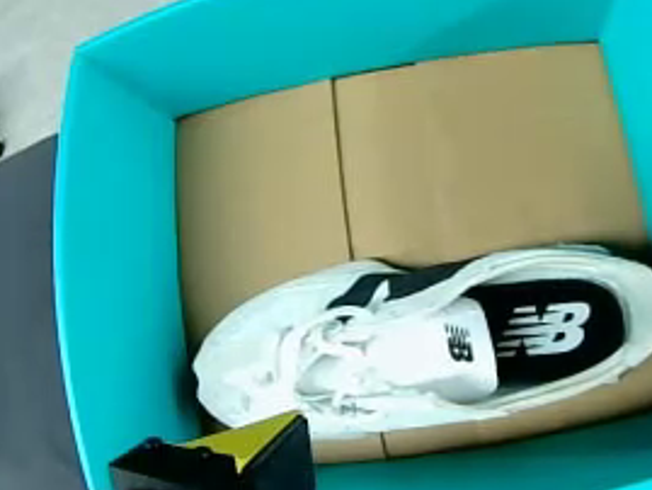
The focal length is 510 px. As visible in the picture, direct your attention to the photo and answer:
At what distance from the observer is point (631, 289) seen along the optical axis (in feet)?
0.691

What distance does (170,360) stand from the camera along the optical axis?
0.367 m

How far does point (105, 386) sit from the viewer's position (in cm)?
28.9

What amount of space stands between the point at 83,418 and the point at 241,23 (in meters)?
0.251

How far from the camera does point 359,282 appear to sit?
11.86 inches

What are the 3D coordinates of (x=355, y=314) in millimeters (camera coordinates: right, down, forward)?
(15, 36, 270)

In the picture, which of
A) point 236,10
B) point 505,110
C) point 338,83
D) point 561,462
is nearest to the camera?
point 561,462

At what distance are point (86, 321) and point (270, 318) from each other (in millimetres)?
118

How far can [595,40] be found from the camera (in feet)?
1.072

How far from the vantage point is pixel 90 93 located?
314 mm

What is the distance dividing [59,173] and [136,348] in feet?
0.406

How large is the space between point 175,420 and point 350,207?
20.4 cm

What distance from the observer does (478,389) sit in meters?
0.240

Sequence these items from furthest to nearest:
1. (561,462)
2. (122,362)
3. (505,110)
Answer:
(505,110)
(122,362)
(561,462)

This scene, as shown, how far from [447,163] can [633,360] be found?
194 millimetres

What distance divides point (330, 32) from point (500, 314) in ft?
0.694

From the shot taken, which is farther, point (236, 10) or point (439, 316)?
point (236, 10)

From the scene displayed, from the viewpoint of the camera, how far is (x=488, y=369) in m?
0.237

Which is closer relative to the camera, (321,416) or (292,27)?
(321,416)

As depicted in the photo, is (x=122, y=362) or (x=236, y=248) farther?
(x=236, y=248)

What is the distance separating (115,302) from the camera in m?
0.319

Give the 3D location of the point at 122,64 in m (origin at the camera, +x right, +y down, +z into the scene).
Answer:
(-0.152, -0.121, 0.326)

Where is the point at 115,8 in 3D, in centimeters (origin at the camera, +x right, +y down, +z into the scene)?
(-83.8, -81.6, 162.1)
